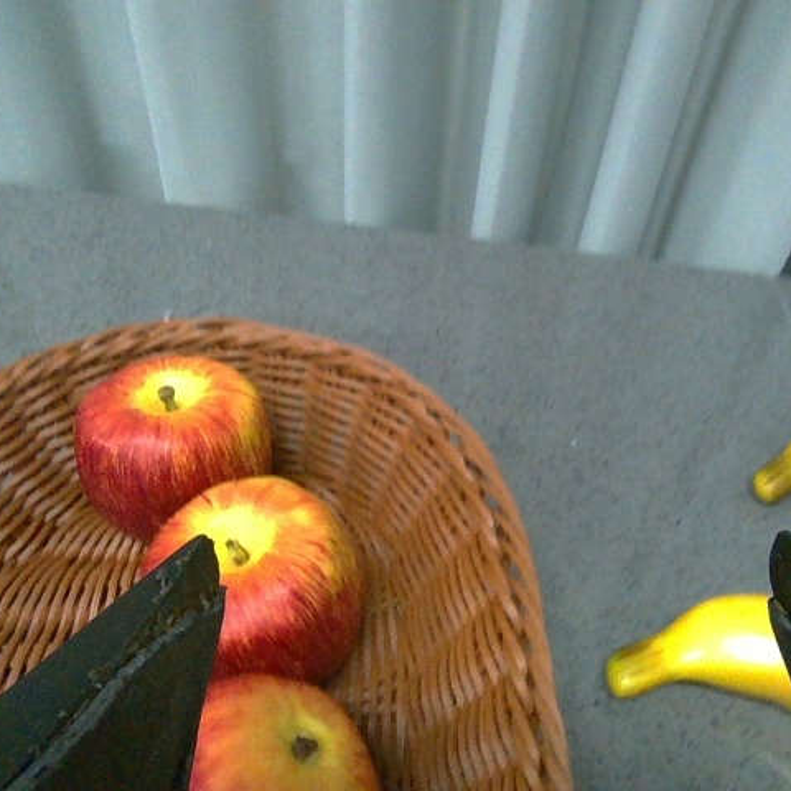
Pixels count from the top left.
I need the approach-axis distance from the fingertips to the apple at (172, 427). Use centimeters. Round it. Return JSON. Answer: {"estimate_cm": 12}
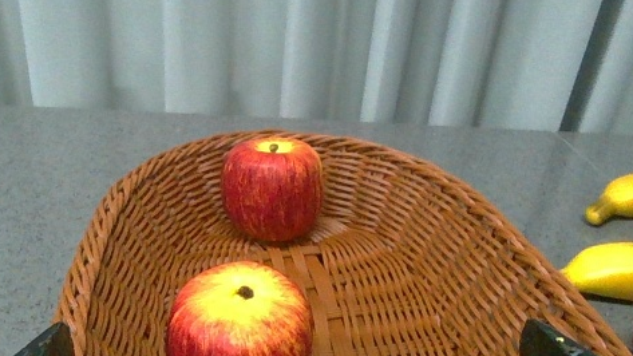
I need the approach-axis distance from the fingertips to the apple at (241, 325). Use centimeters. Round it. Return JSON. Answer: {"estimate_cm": 9}
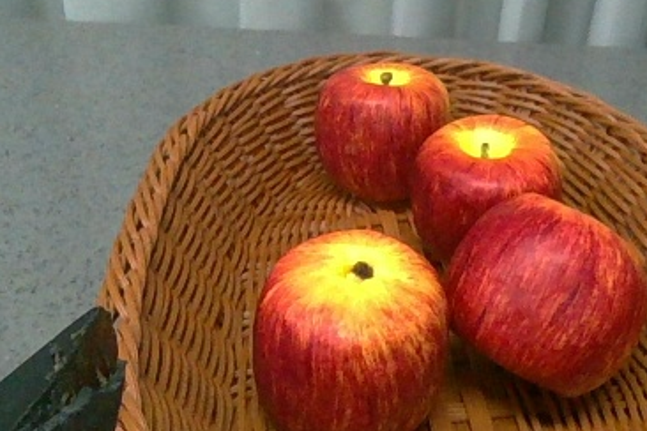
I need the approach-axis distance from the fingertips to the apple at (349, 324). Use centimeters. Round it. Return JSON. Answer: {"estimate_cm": 9}
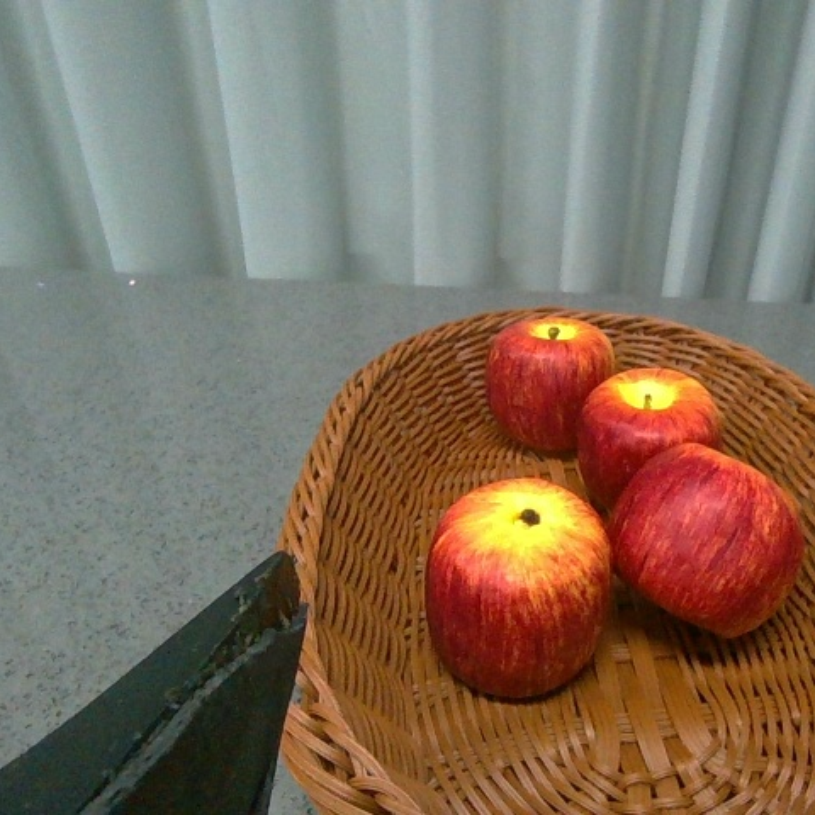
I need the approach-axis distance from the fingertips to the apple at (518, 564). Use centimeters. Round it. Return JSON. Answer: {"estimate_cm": 9}
